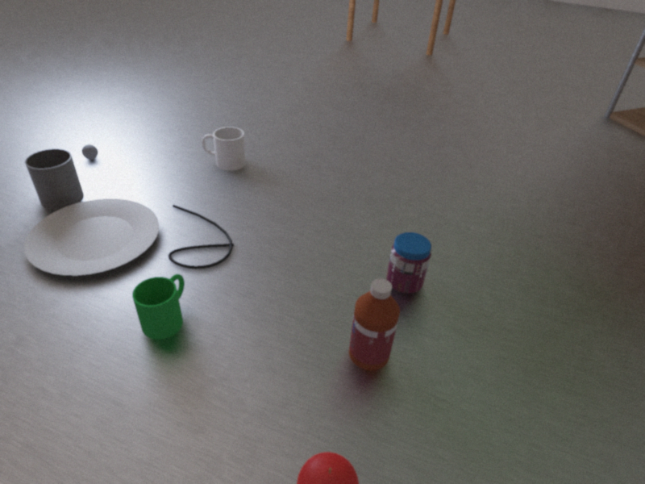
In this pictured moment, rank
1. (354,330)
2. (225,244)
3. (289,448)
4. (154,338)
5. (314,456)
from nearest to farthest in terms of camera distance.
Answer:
(314,456) → (289,448) → (354,330) → (154,338) → (225,244)

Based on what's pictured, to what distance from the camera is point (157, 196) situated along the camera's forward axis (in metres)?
1.108

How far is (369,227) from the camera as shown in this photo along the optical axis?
105.9 cm

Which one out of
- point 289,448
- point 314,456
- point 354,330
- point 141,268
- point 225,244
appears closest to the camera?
point 314,456

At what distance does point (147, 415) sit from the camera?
677mm

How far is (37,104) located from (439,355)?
56.08 inches

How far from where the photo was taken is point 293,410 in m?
0.695

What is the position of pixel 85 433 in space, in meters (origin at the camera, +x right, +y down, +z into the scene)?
(-0.329, 0.266, 0.651)

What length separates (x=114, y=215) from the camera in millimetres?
1033

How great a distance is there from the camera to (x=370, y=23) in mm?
2428

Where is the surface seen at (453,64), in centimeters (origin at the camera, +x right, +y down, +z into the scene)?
(55.7, -75.6, 199.0)

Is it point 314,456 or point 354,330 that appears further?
point 354,330

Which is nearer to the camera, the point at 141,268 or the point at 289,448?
the point at 289,448

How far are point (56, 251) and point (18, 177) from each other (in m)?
0.345

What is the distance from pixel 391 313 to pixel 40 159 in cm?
86.2

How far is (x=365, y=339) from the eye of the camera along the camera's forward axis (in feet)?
2.346

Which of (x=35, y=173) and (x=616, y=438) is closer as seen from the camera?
(x=616, y=438)

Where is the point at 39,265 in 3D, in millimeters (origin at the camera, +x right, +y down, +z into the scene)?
(-535, 45, 883)

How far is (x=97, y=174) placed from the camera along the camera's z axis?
3.834 ft

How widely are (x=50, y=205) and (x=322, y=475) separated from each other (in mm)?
851

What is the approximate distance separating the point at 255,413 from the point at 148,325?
0.758 ft

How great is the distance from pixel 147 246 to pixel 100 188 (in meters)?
0.288

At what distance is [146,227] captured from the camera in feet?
3.265
